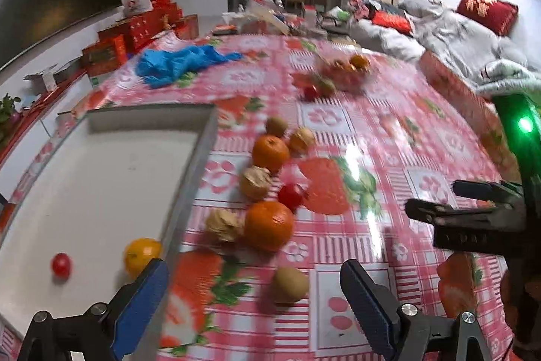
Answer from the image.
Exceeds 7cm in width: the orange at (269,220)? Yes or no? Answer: no
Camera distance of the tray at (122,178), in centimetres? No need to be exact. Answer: approximately 23cm
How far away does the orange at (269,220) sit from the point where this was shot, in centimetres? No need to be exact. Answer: approximately 17cm
